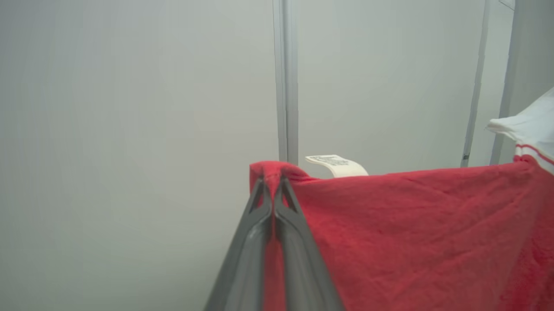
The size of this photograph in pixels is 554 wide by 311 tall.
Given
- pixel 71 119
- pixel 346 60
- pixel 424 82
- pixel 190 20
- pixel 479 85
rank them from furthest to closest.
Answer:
1. pixel 479 85
2. pixel 424 82
3. pixel 346 60
4. pixel 190 20
5. pixel 71 119

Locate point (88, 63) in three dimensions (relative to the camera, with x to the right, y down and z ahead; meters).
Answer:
(-0.396, -0.210, 0.417)

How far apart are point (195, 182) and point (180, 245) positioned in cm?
18.9

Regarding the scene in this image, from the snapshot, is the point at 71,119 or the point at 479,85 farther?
the point at 479,85

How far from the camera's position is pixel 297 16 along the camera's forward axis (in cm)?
54.0

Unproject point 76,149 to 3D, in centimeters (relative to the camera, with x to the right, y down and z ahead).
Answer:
(-44.2, -3.2, 44.1)

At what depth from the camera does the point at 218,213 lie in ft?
2.039

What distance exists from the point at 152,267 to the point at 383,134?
2.685 ft

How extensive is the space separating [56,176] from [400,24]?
3.268 ft

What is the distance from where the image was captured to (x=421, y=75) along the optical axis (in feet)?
2.354

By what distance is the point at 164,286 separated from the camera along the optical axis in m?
0.586

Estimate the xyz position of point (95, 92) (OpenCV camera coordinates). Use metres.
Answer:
(-0.392, -0.154, 0.435)

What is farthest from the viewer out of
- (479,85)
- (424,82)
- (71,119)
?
(479,85)

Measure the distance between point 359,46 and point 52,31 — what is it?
0.728m

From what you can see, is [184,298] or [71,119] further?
[184,298]

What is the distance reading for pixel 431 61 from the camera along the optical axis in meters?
0.717

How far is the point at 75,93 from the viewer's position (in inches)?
16.47

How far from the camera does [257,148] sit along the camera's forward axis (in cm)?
63.6

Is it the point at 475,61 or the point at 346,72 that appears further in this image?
the point at 475,61

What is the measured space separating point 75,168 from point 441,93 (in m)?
1.153

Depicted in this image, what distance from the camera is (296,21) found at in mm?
549

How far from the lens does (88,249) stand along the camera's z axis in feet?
1.594

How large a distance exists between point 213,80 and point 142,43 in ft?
0.551
